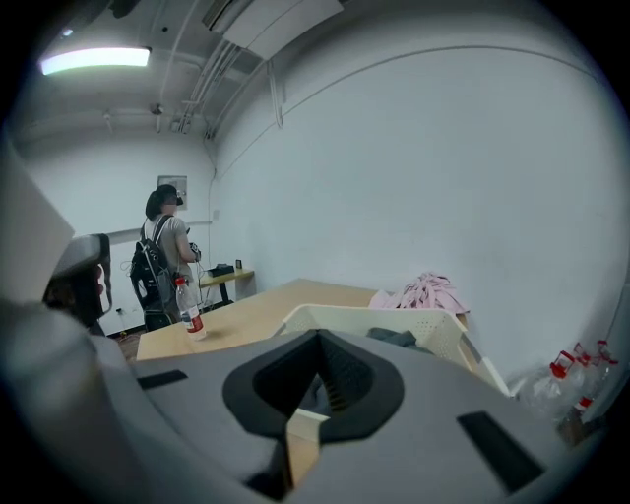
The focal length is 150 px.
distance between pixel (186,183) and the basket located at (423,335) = 307.0 cm.
